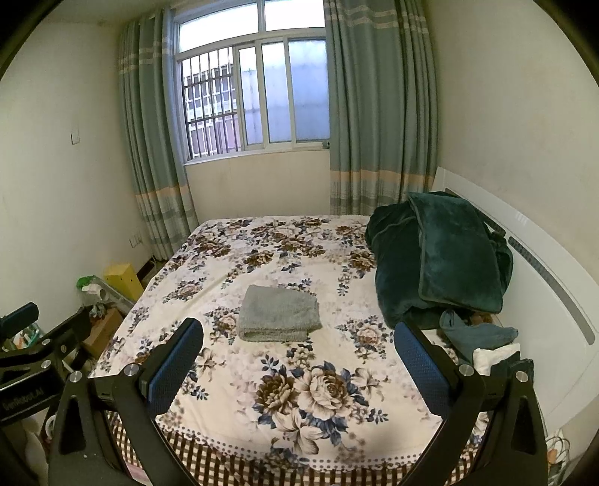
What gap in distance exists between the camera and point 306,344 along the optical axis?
803 millimetres

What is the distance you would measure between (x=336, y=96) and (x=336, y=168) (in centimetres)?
57.4

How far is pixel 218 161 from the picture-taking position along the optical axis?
1769 millimetres

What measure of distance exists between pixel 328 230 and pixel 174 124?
155.9cm

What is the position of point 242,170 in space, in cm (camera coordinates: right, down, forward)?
(-49.0, -68.4, 179.8)

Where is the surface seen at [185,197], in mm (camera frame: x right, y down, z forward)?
(-1055, -500, 1861)

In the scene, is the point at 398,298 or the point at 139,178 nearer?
the point at 398,298

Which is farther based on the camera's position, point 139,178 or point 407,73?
point 139,178

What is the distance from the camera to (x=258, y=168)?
178.0 cm

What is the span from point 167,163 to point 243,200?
776 millimetres

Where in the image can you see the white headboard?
(543, 269)

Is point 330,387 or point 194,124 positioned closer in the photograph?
point 330,387

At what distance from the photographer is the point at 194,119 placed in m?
1.760

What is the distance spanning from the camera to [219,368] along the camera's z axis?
704mm

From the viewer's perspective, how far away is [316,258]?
123.2cm

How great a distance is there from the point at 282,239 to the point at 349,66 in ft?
4.441

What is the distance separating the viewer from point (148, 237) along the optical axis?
2.084 metres

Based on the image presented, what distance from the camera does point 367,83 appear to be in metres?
1.310
